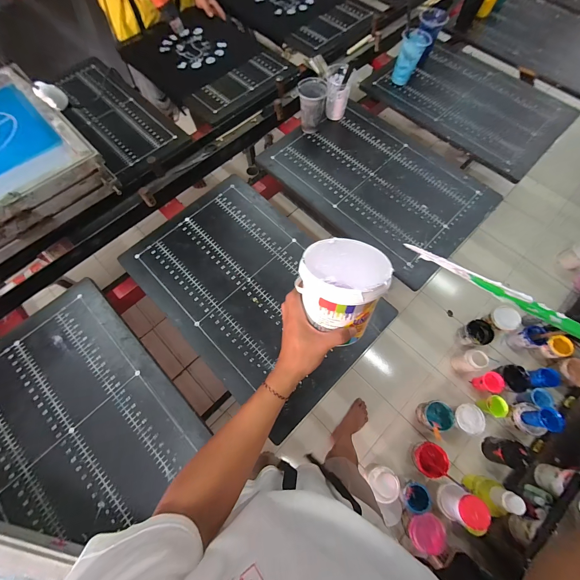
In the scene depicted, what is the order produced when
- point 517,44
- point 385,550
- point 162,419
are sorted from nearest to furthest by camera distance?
point 385,550 → point 162,419 → point 517,44

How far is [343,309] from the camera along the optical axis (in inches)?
14.23

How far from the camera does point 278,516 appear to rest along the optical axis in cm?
31.9

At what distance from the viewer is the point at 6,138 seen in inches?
27.41

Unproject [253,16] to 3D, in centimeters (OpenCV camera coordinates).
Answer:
(-13.6, -102.5, 103.6)

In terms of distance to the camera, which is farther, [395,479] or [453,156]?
[395,479]

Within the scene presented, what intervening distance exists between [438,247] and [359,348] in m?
0.333

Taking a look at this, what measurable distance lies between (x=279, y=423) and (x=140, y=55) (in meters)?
1.276

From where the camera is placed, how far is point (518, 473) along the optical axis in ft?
3.409

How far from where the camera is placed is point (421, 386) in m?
1.350

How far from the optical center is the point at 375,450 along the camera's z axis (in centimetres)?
121.5

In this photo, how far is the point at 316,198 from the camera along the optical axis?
75.5 centimetres

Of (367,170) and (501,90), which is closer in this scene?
(367,170)

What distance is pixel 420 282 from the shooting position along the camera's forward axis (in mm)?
651

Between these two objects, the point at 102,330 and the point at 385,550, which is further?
the point at 102,330

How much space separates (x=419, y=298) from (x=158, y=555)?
145.2cm

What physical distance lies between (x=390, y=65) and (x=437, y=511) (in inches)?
63.45

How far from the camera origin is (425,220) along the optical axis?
72.0cm

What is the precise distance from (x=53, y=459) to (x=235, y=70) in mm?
1178

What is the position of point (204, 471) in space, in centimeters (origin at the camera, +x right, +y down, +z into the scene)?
(-10.6, 22.9, 33.4)

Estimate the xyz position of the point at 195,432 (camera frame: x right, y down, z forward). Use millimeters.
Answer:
(-187, 282, 528)

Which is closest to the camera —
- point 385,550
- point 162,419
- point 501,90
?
point 385,550

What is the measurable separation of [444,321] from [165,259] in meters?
1.354
